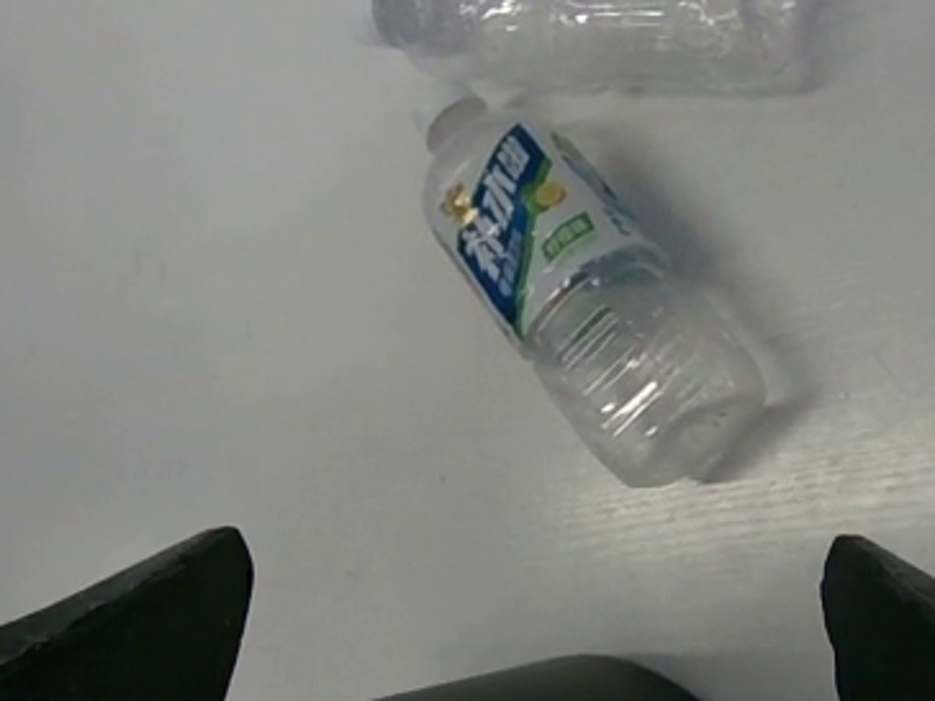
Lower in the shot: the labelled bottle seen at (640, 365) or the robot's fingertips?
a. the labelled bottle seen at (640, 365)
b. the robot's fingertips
b
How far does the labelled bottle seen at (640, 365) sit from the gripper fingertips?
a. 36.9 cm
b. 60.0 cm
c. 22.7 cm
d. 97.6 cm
c
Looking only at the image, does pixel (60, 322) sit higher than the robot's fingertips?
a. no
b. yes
b
